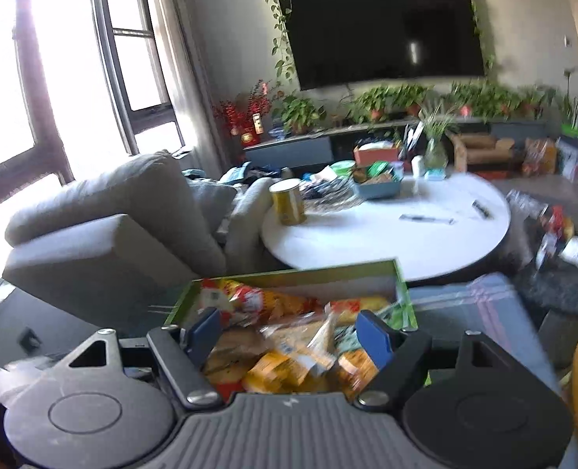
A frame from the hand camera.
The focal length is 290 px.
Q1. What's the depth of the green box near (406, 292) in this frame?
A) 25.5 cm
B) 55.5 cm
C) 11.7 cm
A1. A

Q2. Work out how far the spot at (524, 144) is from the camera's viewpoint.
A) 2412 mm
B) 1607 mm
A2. B

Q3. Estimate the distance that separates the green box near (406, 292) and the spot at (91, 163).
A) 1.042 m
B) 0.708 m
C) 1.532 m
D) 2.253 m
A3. C

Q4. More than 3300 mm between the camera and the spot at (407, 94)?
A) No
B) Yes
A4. A

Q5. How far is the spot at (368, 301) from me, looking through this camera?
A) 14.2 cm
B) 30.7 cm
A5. B

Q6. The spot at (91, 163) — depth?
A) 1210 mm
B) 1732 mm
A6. A

